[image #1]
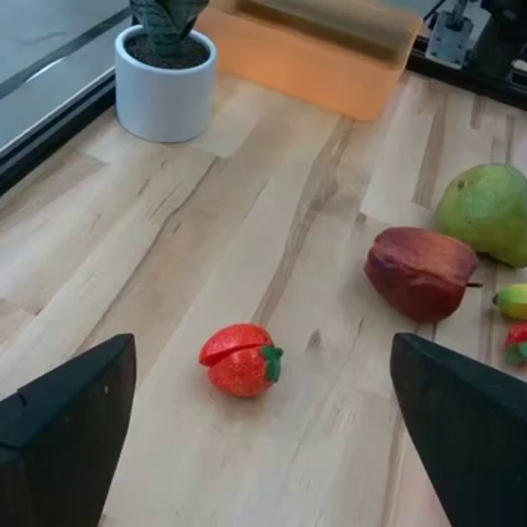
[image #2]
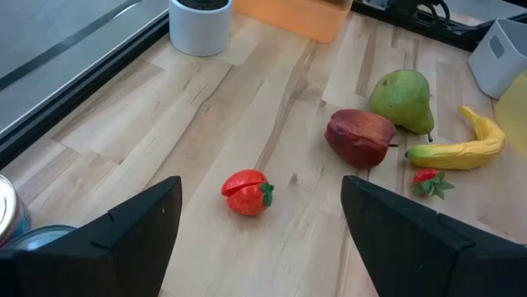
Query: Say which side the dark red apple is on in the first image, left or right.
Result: Right
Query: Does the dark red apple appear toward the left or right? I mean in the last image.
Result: Right
